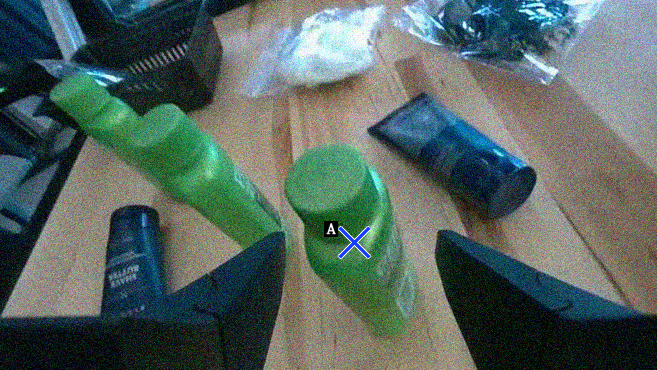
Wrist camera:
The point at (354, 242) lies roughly 0.02 m from the fingertips.
